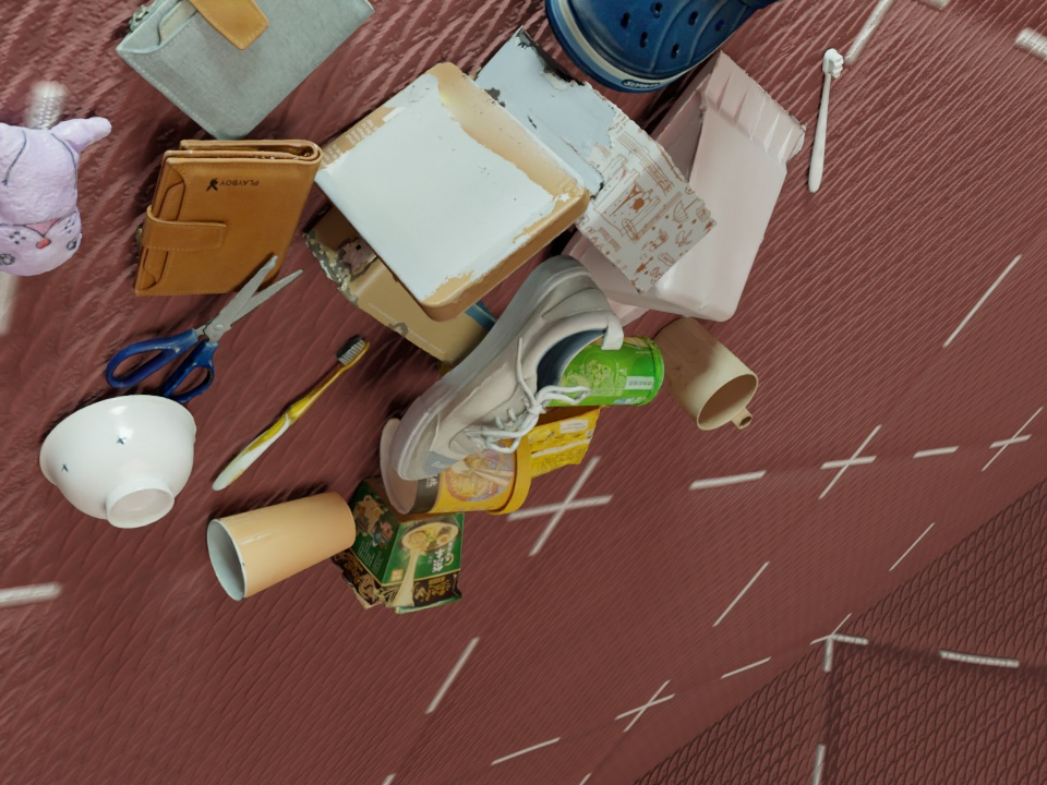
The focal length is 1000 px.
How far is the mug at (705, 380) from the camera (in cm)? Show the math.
Edges: (655, 335), (750, 422)
True size across the view ≈ 14.6 cm
Apparent size = √((750 - 655)² + (422 - 335)²) = 129 px
Distance = focal length · true size / apparent size = 1000 · 14.6 / 129 = 113.2 cm
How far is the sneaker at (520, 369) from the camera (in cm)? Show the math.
Edges: (585, 268), (395, 477)
True size across the view ≈ 23.0 cm
Apparent size = √((585 - 395)² + (477 - 268)²) = 282 px
Distance = focal length · true size / apparent size = 1000 · 23.0 / 282 = 81.6 cm
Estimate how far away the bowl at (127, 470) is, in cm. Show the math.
Edges: (39, 459), (194, 459)
True size across the view ≈ 12.0 cm
Apparent size = 194 - 39 = 155 px
Distance = focal length · true size / apparent size = 1000 · 12.0 / 155 = 77.4 cm
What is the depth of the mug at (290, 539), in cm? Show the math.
Edges: (210, 562), (355, 527)
True size across the view ≈ 14.1 cm
Apparent size = √((355 - 210)² + (562 - 527)²) = 149 px
Distance = focal length · true size / apparent size = 1000 · 14.1 / 149 = 94.6 cm
